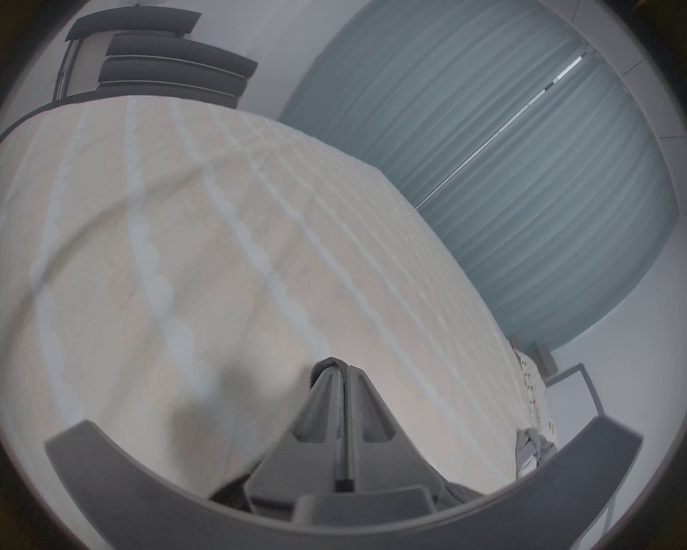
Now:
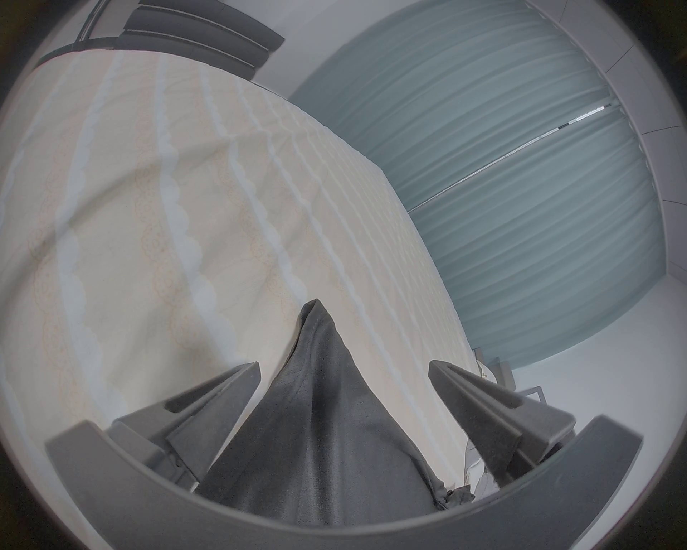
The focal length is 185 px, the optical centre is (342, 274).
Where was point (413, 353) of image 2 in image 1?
[446, 361]
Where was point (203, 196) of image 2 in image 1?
[175, 227]
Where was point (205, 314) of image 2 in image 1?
[182, 363]
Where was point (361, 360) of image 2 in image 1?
[387, 384]
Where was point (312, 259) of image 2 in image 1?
[311, 276]
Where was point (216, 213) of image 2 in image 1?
[190, 243]
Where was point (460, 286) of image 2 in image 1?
[483, 274]
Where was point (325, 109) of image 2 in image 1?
[313, 122]
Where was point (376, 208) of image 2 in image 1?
[380, 209]
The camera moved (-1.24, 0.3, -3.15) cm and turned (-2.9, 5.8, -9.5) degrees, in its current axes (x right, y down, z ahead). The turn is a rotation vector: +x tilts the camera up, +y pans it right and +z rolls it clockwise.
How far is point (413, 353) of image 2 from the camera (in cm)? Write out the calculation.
Match in image 1: (446, 361)
Lens distortion: too large to triangulate
Depth: about 29.4 cm
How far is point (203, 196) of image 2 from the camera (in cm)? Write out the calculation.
Match in image 1: (175, 227)
Lens distortion: too large to triangulate
Depth: about 12.0 cm
